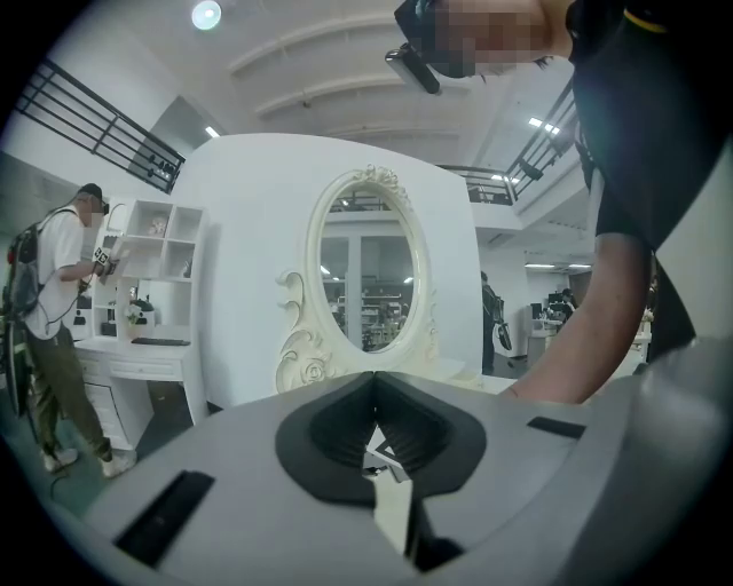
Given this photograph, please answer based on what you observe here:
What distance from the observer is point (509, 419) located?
1.61 inches

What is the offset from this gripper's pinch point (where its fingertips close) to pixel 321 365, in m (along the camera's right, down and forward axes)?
(-0.118, 0.126, 0.276)

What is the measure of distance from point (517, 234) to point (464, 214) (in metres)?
3.025

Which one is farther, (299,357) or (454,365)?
(454,365)

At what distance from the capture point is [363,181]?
1.698ft

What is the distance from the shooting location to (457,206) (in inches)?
40.14

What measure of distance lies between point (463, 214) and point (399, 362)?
1035 millimetres

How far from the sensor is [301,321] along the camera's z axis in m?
0.375

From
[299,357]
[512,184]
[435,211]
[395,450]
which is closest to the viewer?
[395,450]

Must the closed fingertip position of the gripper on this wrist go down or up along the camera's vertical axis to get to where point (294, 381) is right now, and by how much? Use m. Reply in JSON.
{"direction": "down", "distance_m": 0.150}

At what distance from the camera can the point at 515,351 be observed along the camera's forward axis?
348.7 cm

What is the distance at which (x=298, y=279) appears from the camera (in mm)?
368

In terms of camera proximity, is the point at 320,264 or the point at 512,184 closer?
the point at 320,264

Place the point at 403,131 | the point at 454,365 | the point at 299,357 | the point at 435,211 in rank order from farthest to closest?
the point at 403,131 → the point at 435,211 → the point at 454,365 → the point at 299,357

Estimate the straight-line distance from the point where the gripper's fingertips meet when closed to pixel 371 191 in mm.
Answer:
635

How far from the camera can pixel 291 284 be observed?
362 mm

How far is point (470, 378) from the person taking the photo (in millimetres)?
555

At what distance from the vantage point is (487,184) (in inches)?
108.20

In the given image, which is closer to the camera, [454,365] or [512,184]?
[454,365]

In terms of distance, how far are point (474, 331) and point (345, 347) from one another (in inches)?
34.89

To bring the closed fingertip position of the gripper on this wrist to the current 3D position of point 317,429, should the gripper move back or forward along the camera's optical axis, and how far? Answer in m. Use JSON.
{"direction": "back", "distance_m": 0.057}

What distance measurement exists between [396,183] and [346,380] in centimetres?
70.3

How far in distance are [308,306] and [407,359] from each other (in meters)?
0.410

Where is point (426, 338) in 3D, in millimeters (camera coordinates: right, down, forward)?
(247, 199, 686)

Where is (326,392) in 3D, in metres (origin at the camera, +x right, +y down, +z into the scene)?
(-0.020, 0.050, 0.076)

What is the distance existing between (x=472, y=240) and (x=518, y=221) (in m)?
2.759

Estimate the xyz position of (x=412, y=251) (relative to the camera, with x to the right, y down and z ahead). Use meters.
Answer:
(0.202, -0.176, 0.744)
